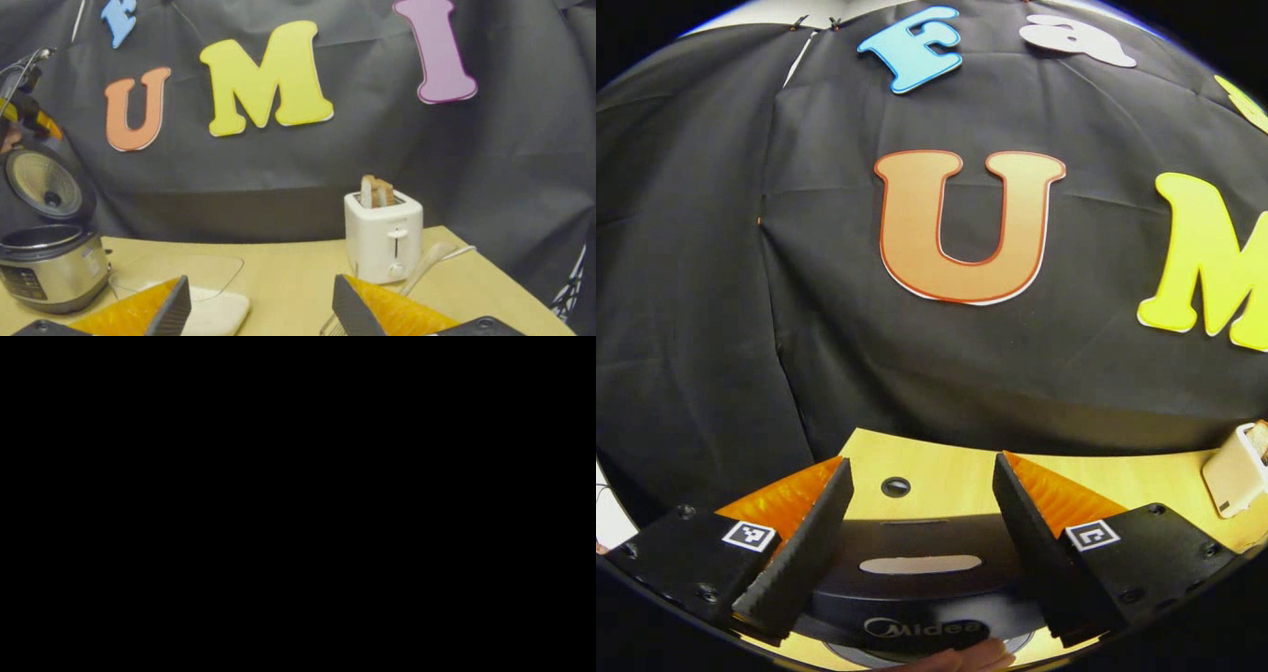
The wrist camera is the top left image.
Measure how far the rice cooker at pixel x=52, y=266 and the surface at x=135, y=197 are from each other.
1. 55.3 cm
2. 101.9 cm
1.
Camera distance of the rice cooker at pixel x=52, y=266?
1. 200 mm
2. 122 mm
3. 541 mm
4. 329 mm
4.
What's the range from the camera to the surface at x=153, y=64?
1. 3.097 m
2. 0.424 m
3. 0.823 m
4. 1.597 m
3.
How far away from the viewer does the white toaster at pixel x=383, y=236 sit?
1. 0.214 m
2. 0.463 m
2.
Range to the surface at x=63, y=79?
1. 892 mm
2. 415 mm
1.
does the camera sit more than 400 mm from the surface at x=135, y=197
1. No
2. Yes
2.
